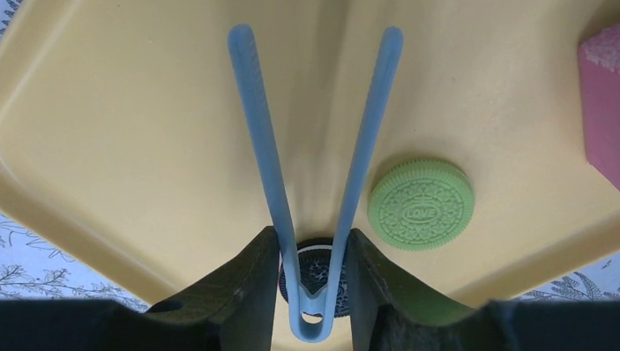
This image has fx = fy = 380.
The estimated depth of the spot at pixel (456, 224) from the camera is 6.4 in.
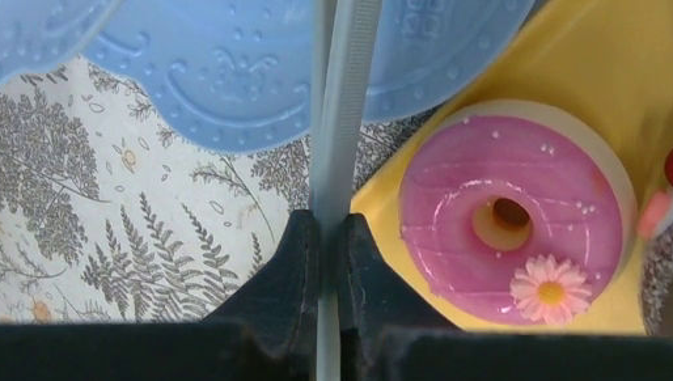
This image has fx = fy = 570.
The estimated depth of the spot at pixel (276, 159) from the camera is 9.3 in.
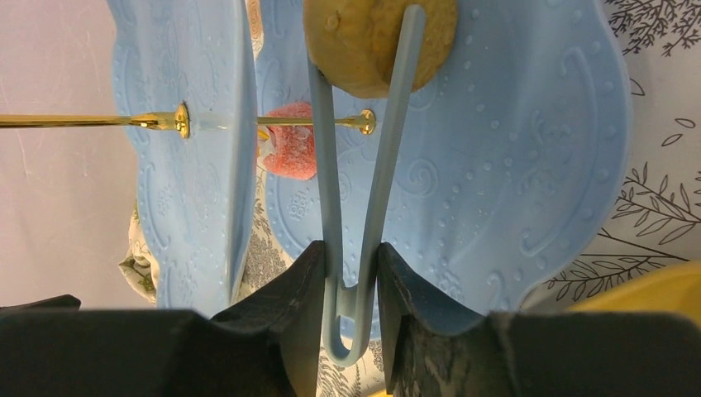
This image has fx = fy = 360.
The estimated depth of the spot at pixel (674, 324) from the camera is 1.3 in.
